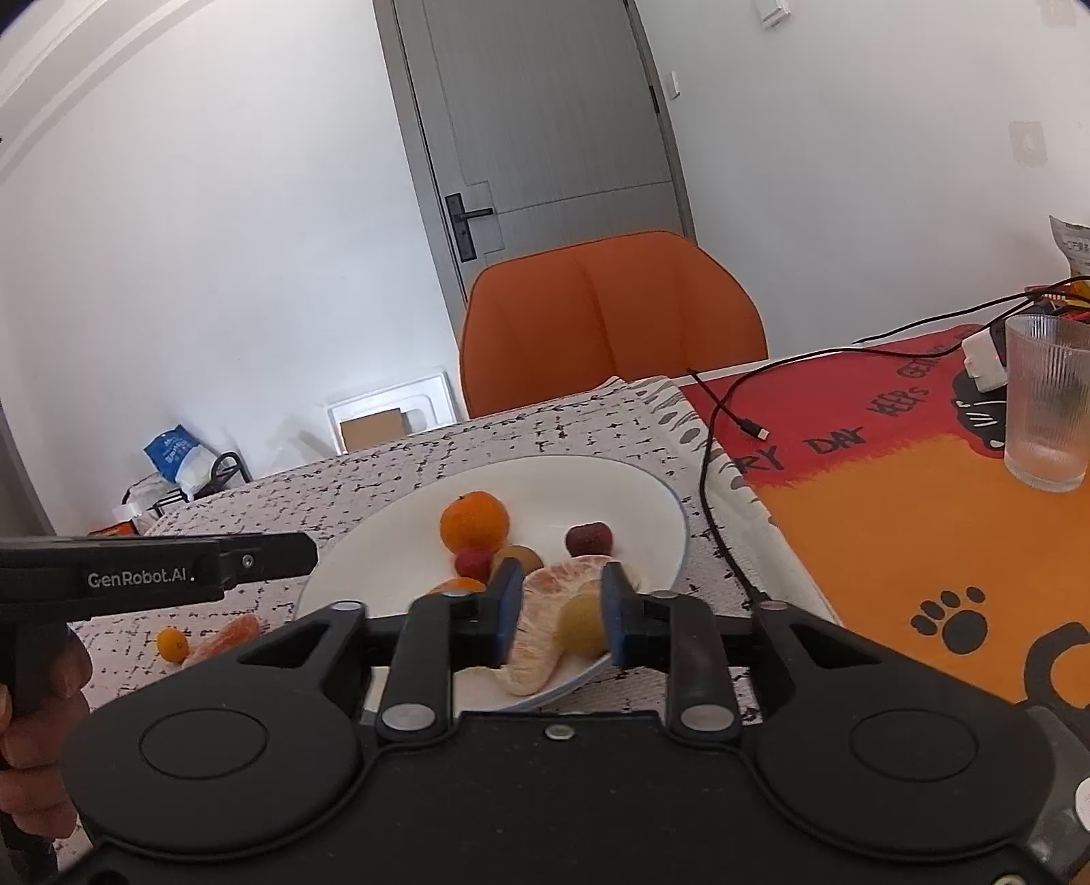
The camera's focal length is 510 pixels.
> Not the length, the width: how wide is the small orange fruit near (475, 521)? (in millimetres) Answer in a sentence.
Measured across, the small orange fruit near (475, 521) comes to 41 mm.
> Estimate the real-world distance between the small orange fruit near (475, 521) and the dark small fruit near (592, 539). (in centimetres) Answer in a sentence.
A straight line from the small orange fruit near (475, 521) to the dark small fruit near (592, 539) would be 7.0 cm long.
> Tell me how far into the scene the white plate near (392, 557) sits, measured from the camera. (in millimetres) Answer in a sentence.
The camera is separated from the white plate near (392, 557) by 296 mm.
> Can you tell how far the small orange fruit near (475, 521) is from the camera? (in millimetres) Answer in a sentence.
Along the camera's viewing axis, the small orange fruit near (475, 521) is 287 mm out.
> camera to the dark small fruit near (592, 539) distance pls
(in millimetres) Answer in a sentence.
In this image, the depth of the dark small fruit near (592, 539) is roughly 262 mm.
